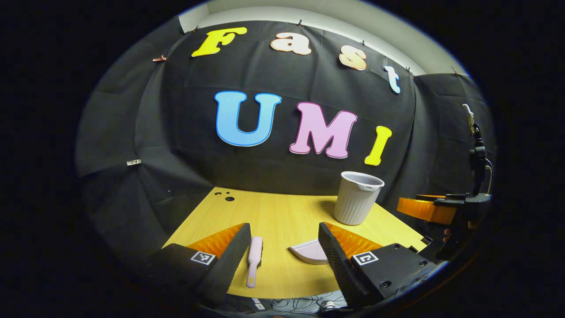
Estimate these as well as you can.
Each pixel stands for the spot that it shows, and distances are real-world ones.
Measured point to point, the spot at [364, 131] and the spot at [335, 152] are 21 cm apart.
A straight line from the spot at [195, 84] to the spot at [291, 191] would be 80 cm long.
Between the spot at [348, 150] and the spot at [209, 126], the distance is 70 cm.
